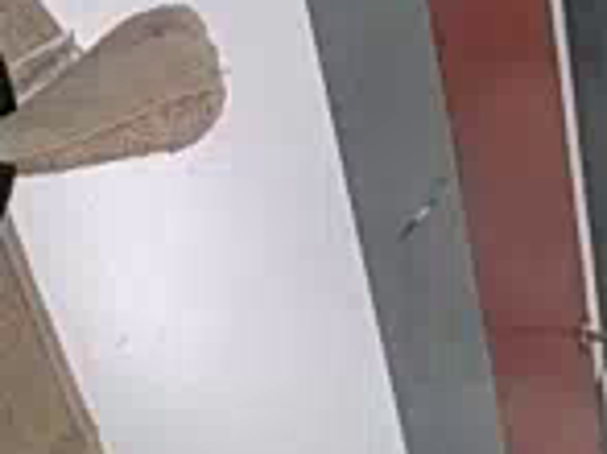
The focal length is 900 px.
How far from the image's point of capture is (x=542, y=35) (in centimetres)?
307.9

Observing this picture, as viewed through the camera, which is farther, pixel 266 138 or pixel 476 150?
pixel 476 150

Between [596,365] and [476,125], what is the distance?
1.492m

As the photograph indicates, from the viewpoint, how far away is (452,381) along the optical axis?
8.809 ft

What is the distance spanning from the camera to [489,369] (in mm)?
2923

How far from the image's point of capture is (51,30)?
0.363 meters

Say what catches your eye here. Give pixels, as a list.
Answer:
- towel (142, 88)

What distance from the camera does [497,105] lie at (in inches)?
112.34

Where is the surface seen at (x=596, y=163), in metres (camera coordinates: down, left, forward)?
(-0.264, -1.194, 3.617)

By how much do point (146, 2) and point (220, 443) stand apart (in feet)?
0.765

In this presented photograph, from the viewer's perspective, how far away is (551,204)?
128.63 inches

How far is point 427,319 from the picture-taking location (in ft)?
8.279

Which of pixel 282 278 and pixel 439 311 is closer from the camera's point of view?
pixel 282 278

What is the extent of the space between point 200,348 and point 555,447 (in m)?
3.253

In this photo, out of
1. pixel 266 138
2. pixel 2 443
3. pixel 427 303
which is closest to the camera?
pixel 2 443

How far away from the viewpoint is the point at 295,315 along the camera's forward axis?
525 millimetres

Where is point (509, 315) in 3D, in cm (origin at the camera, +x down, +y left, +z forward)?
(29.4, -69.7, 304.9)

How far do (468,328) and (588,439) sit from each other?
1354 millimetres
